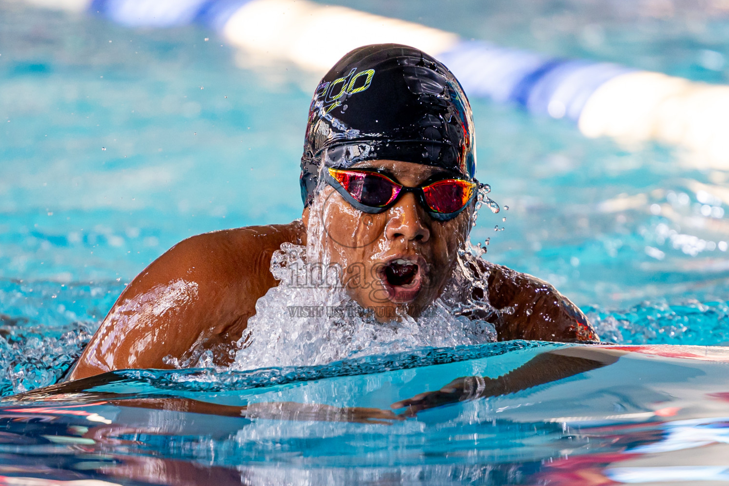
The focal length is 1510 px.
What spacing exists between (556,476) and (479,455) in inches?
6.5

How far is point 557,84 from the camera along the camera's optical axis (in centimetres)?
1354

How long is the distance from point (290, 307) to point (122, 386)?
3.44ft

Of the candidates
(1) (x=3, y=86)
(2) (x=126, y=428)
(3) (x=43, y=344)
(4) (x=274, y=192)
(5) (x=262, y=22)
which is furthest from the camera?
(5) (x=262, y=22)

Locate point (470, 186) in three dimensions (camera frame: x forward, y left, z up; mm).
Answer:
(3797, -266, 142)

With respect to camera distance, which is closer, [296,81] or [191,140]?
[191,140]

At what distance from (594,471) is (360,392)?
62 centimetres

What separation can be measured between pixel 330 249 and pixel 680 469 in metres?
1.65

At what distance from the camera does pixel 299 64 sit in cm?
1466

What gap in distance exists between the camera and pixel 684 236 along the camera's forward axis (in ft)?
29.9

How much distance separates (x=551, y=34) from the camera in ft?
53.8

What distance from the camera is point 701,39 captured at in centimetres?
1661

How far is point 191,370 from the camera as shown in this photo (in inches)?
122

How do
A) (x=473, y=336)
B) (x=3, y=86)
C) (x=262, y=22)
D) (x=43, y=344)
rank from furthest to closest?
(x=262, y=22), (x=3, y=86), (x=43, y=344), (x=473, y=336)

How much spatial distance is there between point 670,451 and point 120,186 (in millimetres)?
7870

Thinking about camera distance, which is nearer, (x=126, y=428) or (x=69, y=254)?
(x=126, y=428)

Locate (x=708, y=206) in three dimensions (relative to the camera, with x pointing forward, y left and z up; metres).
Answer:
(10.09, -2.30, 0.24)

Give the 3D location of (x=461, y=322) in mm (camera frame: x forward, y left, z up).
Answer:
(4164, -268, -219)

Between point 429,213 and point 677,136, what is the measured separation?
8837 mm

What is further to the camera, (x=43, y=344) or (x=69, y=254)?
(x=69, y=254)

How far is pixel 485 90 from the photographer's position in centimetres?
1362

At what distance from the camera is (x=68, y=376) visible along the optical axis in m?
3.96

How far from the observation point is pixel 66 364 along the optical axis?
14.8 ft
